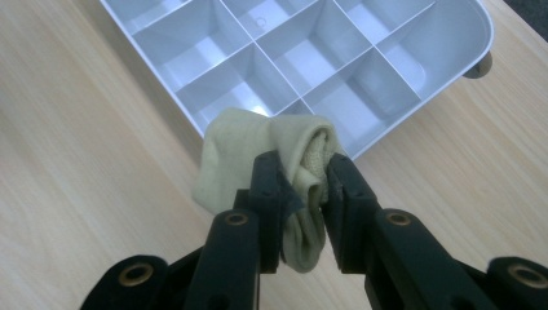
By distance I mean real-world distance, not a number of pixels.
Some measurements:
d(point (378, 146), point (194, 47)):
21.2cm
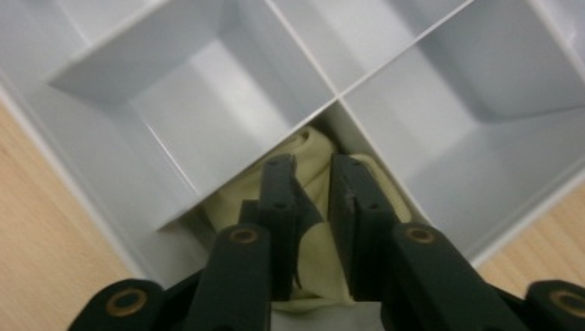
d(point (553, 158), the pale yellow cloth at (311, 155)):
8.4cm
